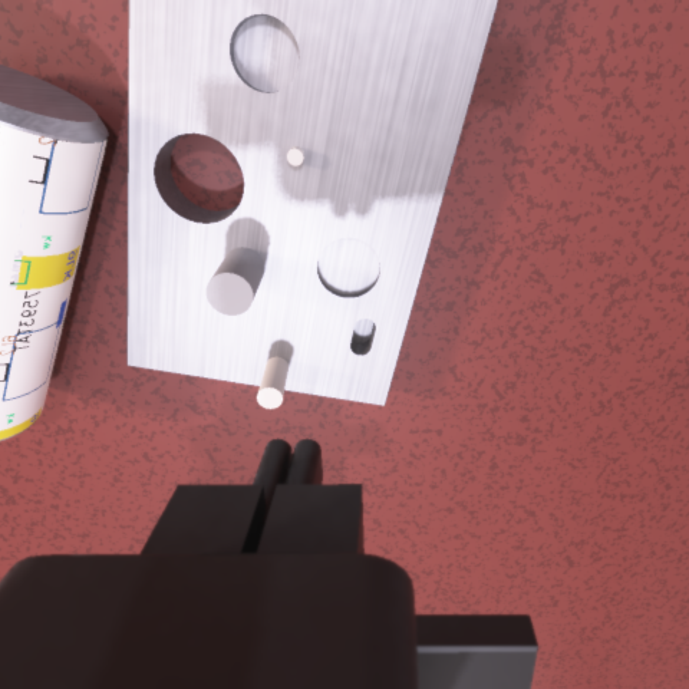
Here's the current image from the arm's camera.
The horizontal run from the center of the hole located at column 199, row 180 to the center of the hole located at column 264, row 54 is 0.048m.
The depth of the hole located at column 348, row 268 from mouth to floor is 0.004m.
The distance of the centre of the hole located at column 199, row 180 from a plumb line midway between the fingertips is 0.062m.
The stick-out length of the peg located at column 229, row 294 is 0.028m.
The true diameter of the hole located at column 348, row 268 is 0.025m.
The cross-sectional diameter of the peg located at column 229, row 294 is 0.016m.
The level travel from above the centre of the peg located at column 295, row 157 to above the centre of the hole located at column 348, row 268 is 0.046m.
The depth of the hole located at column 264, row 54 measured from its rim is 0.007m.
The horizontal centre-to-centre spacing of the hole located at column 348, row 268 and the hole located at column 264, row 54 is 0.078m.
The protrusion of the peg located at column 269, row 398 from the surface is 0.024m.
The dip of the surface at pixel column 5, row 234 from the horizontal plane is 33 degrees.
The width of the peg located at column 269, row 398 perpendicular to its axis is 0.010m.
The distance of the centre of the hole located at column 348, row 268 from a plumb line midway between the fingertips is 0.019m.
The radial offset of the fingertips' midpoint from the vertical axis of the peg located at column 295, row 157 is 0.057m.
